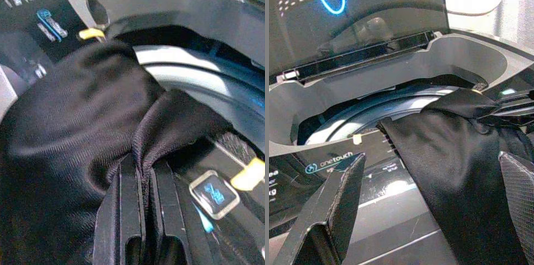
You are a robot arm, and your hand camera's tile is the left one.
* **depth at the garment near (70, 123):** 13.1 cm
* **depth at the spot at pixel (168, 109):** 11.4 cm
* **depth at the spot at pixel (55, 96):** 14.3 cm
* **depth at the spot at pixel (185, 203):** 8.1 cm
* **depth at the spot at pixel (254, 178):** 11.7 cm
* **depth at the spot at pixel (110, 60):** 16.1 cm
